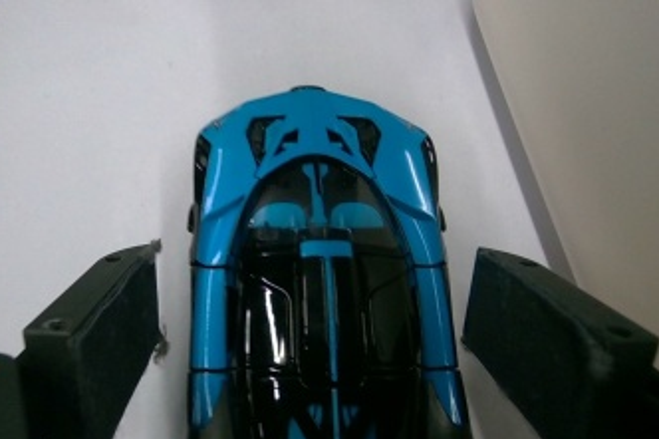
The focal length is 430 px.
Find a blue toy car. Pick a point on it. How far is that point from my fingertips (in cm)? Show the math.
Where the fingertips would meet: at (303, 263), depth ~ 11.2 cm
Blue toy car: at (326, 386), depth ~ 7.9 cm
Forward = object depth - fingertip depth = 7.9 - 11.2 = -3.3 cm
Right of the fingertips ~ 0.2 cm
Down from the fingertips ~ 2.1 cm
Straight-line distance = sqrt(forward**2 + right**2 + down**2) = sqrt((-3.3)**2 + 0.2**2 + 2.1**2) = 3.9 cm
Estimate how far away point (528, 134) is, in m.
0.15
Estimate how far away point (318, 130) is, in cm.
12.3
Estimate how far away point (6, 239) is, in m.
0.14
